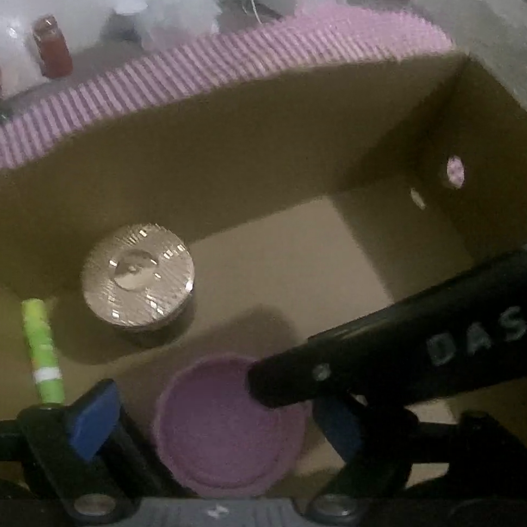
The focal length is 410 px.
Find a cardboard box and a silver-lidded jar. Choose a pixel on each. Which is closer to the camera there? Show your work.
Cardboard box: at (307, 191), depth ≈ 25.5 cm
Silver-lidded jar: at (137, 275), depth ≈ 20.0 cm
Depths: 20.0 < 25.5
Closer: silver-lidded jar
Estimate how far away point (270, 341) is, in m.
0.23
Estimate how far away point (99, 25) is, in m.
1.06
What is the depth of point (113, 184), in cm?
19.0
